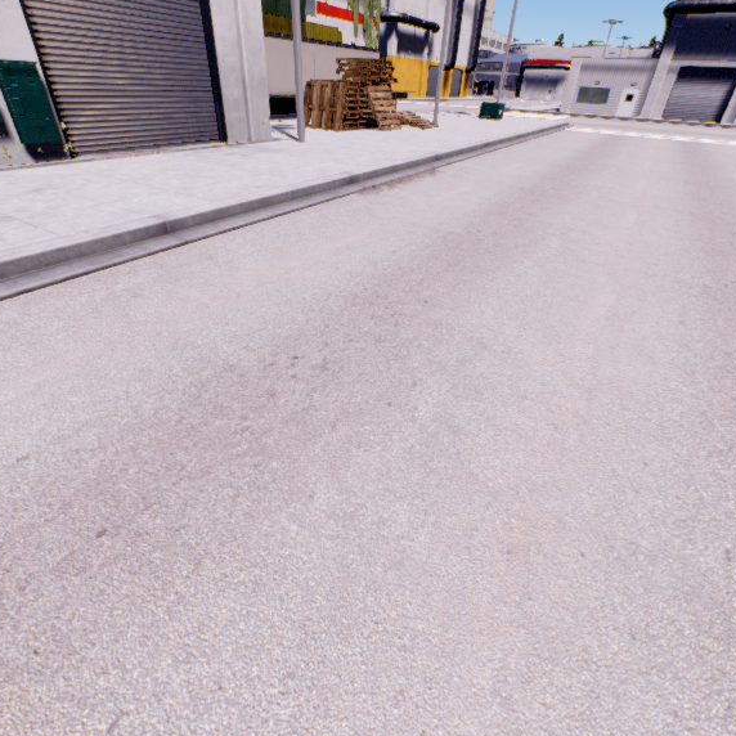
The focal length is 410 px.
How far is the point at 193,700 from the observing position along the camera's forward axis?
1.72m

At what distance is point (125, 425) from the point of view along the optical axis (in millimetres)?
2988

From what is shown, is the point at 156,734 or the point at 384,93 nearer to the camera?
the point at 156,734

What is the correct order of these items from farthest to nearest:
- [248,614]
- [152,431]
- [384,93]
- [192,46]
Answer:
[384,93], [192,46], [152,431], [248,614]

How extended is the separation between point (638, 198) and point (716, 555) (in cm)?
1054

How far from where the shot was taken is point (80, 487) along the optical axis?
8.35 feet

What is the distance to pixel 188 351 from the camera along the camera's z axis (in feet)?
12.4

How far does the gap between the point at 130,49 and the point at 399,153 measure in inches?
305

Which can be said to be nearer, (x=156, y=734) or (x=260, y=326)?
(x=156, y=734)

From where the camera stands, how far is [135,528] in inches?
92.0

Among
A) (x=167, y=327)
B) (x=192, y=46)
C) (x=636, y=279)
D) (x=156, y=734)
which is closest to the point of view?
(x=156, y=734)

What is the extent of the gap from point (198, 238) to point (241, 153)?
6812 mm

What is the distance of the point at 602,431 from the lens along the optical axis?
312 centimetres

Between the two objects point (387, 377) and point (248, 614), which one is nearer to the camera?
point (248, 614)

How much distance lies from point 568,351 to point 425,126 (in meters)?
20.0

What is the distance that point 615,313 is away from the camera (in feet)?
15.7

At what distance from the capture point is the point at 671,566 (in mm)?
2265

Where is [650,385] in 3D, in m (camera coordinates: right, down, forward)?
(2.51, 0.15, 3.64)

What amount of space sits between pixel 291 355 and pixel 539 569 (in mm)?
2557

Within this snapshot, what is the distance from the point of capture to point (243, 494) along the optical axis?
2.54 m

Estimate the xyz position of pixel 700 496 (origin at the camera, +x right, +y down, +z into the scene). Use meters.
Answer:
(2.15, 0.82, 2.66)

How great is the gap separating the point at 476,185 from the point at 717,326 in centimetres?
739

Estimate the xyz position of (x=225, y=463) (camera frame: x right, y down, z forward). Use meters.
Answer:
(-0.93, 0.62, 2.73)
